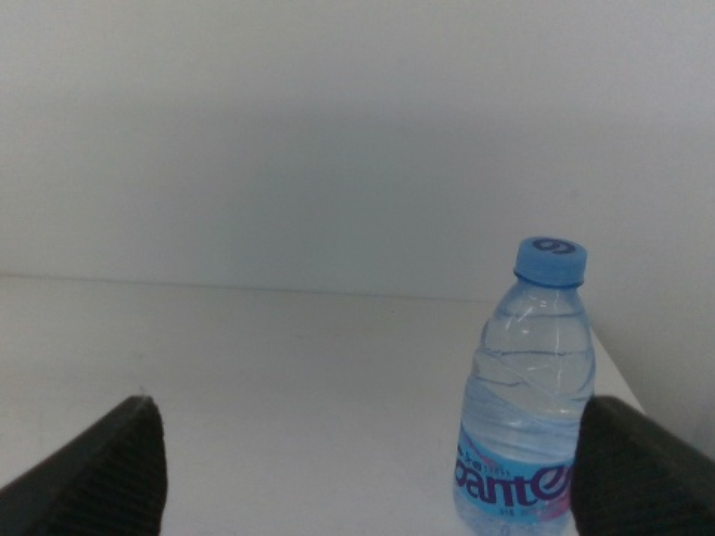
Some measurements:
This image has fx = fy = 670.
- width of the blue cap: 1.2 inches
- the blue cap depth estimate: 12.2 inches
